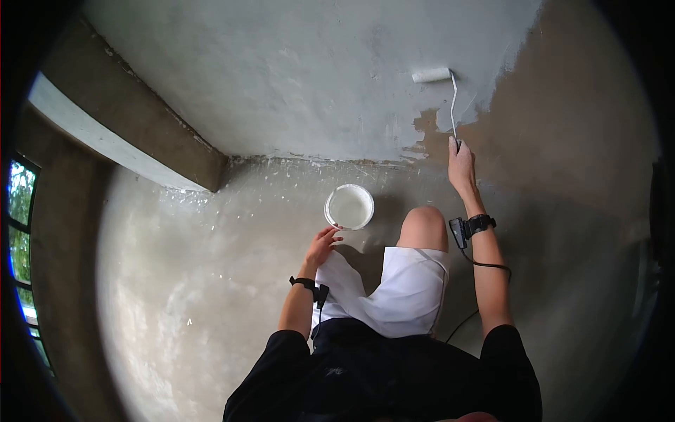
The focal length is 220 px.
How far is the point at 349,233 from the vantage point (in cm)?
93.7

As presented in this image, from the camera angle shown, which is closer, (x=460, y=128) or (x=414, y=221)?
(x=414, y=221)

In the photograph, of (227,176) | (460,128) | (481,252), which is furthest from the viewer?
(227,176)

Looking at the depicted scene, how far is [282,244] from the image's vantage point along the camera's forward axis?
0.97 meters

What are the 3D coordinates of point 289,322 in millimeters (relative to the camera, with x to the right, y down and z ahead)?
(-110, 252, 434)

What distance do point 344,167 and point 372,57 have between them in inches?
24.96

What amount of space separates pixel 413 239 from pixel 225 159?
1.09 meters

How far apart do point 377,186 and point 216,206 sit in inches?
33.73

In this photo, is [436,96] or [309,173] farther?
[309,173]

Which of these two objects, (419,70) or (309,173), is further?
(309,173)

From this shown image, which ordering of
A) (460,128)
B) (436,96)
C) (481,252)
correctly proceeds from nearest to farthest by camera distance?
(481,252) → (436,96) → (460,128)

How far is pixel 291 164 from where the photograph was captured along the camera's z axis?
3.463 ft

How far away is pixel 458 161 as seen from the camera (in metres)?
0.43

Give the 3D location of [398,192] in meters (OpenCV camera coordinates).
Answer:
(0.275, -0.086, 0.973)

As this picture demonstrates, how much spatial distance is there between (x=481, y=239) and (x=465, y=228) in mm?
49

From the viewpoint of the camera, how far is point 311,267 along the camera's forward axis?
2.112ft

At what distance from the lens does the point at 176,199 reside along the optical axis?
109.5cm

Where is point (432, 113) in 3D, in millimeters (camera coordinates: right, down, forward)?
(292, -304, 575)

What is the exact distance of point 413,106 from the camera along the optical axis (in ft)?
1.87

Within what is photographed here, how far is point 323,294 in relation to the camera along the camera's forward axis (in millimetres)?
599

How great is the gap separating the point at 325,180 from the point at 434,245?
699mm

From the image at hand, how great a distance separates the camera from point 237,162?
1.10 meters

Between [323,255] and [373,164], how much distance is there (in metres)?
0.52
